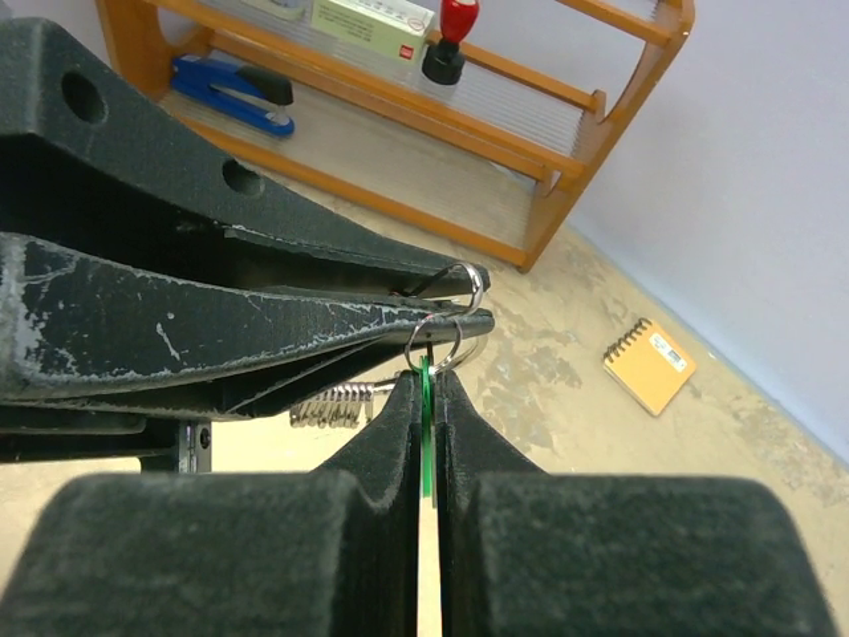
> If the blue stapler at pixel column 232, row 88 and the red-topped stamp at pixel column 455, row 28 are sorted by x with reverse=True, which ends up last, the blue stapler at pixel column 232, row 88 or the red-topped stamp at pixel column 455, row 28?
the blue stapler
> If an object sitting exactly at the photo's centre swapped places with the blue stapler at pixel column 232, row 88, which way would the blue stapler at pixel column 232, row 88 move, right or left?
right
